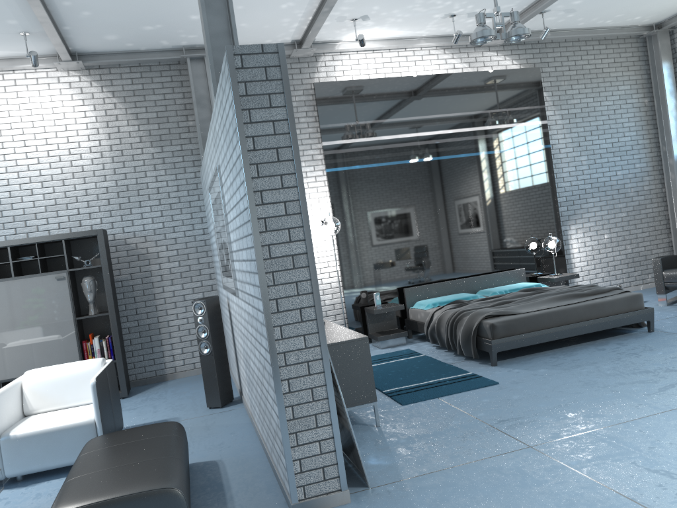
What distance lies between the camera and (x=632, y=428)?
3655 mm

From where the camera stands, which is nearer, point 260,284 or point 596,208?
point 260,284

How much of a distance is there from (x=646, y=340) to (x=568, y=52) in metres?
4.93

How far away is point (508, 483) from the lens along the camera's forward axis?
3144 mm

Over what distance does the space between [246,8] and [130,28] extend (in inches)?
50.7

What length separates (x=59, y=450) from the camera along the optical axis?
4269mm

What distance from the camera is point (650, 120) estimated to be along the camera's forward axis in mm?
9189

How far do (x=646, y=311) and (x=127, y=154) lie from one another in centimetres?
615

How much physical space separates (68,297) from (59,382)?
5.98 ft

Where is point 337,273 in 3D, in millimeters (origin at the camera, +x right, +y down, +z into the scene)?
(-12, 243, 7312)

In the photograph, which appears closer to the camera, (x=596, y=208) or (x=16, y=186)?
(x=16, y=186)

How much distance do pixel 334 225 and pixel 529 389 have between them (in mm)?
3254

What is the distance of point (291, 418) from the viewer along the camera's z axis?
311cm

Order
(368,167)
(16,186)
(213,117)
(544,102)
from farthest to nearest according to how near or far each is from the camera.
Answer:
(544,102) → (368,167) → (16,186) → (213,117)

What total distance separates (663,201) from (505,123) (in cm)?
305

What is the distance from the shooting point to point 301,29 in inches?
278

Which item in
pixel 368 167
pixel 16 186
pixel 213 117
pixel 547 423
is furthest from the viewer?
pixel 368 167

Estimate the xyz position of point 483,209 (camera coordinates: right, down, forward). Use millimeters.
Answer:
(2042, -628, 8251)

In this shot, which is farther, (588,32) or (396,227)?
(588,32)

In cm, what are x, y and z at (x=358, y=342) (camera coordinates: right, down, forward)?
(15, 66, 433)

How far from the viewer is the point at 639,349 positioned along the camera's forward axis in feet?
18.1

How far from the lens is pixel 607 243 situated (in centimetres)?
895

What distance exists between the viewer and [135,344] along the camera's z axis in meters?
7.17
